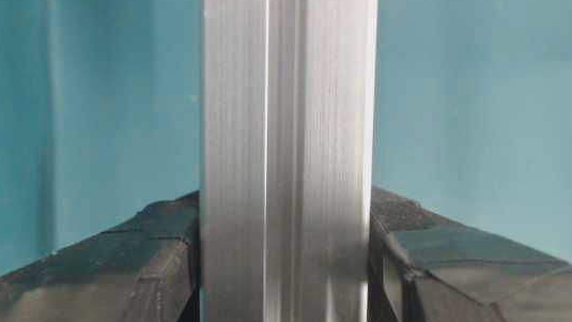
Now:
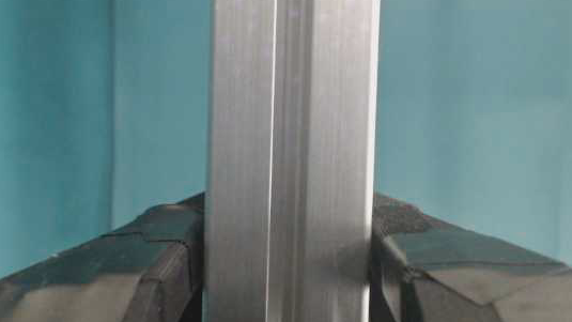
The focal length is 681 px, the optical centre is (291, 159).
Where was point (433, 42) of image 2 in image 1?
out of view
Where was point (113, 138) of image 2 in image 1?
[56, 104]
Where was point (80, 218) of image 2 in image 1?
[17, 203]
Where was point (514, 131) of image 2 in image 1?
[546, 86]
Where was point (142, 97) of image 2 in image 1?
[89, 53]
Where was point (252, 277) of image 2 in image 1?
moved
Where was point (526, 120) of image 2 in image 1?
[560, 73]
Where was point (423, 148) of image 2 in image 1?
[434, 109]
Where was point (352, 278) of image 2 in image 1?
moved
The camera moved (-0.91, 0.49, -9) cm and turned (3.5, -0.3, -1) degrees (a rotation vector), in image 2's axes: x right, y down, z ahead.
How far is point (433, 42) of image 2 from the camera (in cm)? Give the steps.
Match in image 1: out of view, so can't triangulate
Estimated depth ≈ 48.9 cm
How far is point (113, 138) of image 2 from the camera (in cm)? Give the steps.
Match in image 1: (56, 104)
Lens distortion: small
With the camera's turn undone = (56, 104) rotated by (-3.5, 0.3, 1) degrees = (61, 142)
Disparity in x = 61 − 113 = -52 px
Pixels from centre = 61 − 291 = -230 px
Depth = (focal length × move right − pixels from centre × move ahead) ÷ disparity = (681 × (-0.91) − (-230) × (-9)) ÷ (-52) = (-619.71 − 2070) ÷ (-52) = -2689.71 ÷ (-52) = 51.7 cm
